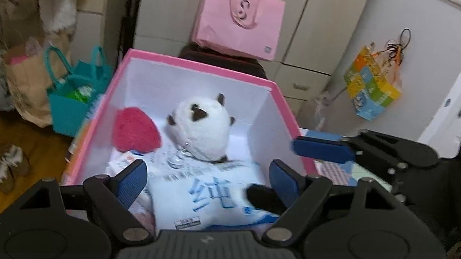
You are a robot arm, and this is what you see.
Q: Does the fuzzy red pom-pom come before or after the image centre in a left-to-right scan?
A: before
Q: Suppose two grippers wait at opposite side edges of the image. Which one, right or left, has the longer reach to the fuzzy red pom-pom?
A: right
